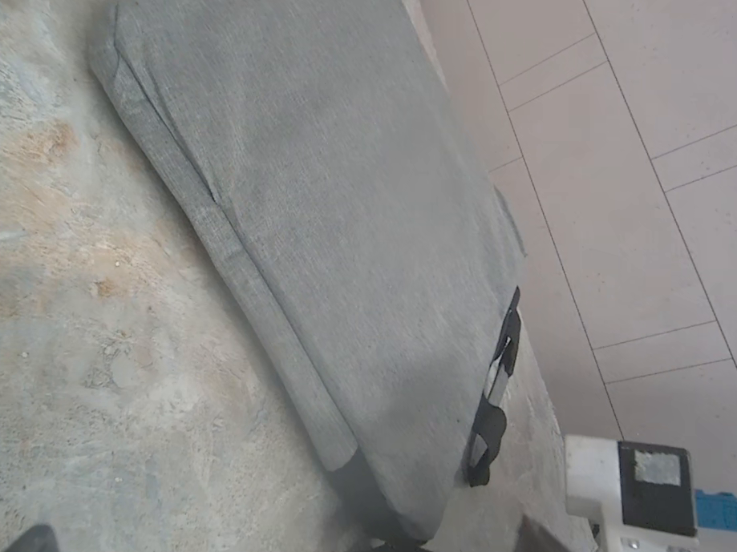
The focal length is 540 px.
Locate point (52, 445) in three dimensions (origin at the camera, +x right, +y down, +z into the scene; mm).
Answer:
(-105, 53, 171)

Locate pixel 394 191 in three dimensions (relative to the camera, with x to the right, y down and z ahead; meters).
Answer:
(0.016, -0.055, 0.368)

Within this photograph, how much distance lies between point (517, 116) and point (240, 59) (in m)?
0.515

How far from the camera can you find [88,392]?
0.186 m

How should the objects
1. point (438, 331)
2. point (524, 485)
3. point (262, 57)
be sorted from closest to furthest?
point (262, 57) → point (438, 331) → point (524, 485)

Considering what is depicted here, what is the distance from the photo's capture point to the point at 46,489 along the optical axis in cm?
16.6

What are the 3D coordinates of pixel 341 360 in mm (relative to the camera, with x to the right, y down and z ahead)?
(-16, 39, 275)

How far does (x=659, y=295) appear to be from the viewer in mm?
647

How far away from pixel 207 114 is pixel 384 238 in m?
0.137

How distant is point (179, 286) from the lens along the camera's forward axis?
0.764 feet

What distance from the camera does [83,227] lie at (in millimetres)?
200

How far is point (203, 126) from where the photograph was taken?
0.797 feet

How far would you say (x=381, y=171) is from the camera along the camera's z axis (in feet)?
1.196

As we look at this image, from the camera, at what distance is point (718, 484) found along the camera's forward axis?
0.627m

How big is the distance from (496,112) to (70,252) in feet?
2.085

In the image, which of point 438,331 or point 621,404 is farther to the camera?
point 621,404

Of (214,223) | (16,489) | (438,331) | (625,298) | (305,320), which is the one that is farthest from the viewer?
(625,298)

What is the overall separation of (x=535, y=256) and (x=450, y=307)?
14.18 inches

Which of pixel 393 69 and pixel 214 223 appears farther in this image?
pixel 393 69

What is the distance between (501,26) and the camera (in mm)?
722

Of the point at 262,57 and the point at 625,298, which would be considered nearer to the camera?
the point at 262,57

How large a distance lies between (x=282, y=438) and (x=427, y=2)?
2.242 feet

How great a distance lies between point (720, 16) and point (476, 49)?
0.261 meters
